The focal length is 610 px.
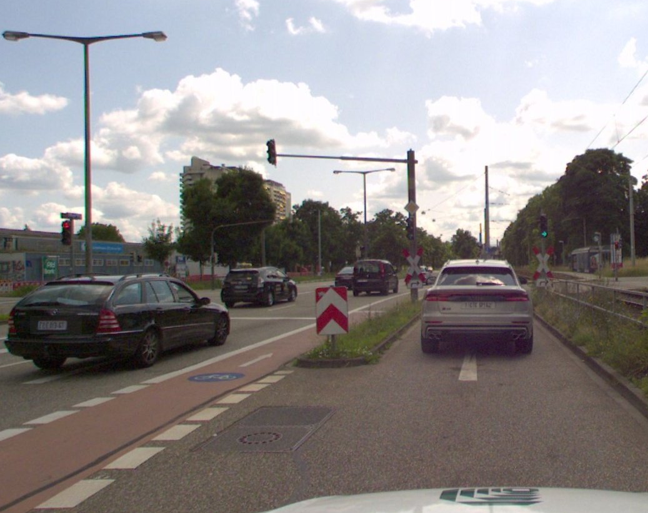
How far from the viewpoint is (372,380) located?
8127 millimetres

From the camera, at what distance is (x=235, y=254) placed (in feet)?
209

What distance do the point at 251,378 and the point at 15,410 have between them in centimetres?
257

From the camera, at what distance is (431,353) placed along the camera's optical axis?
34.6ft

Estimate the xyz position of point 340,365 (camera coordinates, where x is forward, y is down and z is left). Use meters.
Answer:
(9.66, 1.67, -0.34)

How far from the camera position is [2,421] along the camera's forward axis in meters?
7.09

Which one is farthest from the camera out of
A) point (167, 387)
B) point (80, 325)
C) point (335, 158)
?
point (335, 158)

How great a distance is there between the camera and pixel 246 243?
6451 centimetres

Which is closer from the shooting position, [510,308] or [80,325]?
[80,325]

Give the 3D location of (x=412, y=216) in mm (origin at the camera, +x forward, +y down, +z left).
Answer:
(24279, -1601, -3661)

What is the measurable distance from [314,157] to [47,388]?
15723 mm

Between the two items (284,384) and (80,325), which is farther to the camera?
(80,325)

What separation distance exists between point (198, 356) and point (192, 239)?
215 feet

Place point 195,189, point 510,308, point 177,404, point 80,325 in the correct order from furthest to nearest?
point 195,189 → point 510,308 → point 80,325 → point 177,404

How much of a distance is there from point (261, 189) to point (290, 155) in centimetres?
4511

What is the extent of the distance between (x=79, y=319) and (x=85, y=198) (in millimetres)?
16372

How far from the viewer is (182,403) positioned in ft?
23.8

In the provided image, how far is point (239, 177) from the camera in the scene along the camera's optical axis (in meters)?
67.1

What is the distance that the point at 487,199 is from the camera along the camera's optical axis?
55458 mm

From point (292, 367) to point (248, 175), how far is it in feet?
181

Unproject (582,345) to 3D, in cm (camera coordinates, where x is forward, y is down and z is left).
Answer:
(964, 152, -442)

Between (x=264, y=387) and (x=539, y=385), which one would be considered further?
(x=264, y=387)

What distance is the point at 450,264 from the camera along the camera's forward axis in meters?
10.4
